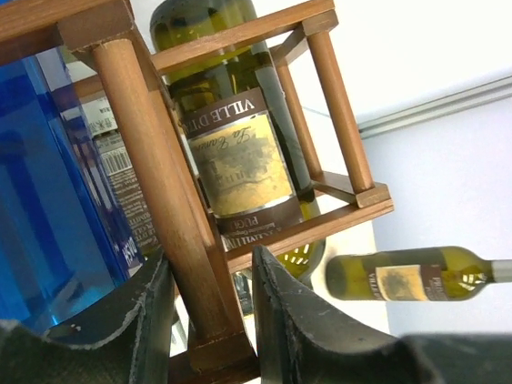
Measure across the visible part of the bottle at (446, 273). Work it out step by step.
Physical size ≈ 7.1 cm
Edge pixels: (446, 247), (446, 300)
Size in pixels = 300 - 247 = 53 px
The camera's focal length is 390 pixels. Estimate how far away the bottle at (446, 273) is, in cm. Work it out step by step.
Distance = focal length × physical size / size in pixels = 390 × 7.1 / 53 = 52.2 cm
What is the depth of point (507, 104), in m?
0.702
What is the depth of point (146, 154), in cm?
11.8
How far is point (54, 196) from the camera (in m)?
0.161
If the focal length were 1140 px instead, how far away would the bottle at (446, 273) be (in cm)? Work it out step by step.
Distance = focal length × physical size / size in pixels = 1140 × 7.1 / 53 = 152.7 cm
